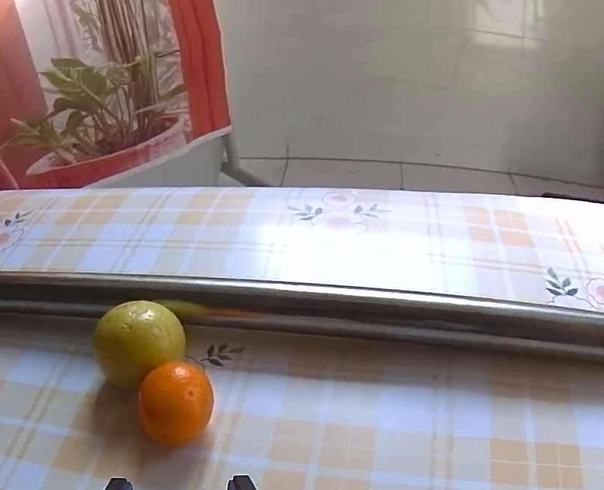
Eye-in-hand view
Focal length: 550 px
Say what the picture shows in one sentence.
The picture shows two citrus fruits on a patterned tabletop beside a metal rail, with a potted plant in the background.

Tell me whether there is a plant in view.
Yes, there is a leafy plant in view.

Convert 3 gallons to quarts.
12 quarts

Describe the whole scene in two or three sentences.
Two round citrus fruits, one yellow-green and one orange, sit together on a surface with a checked and floral pattern. A shiny metal rail runs across the surface behind them. In the background there is a leafy plant in a pot, a chair-like frame with red fabric, and a pale tiled floor.

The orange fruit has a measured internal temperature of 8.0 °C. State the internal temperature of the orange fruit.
8.0 °C

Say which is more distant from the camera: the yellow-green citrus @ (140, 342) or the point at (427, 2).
the point at (427, 2)

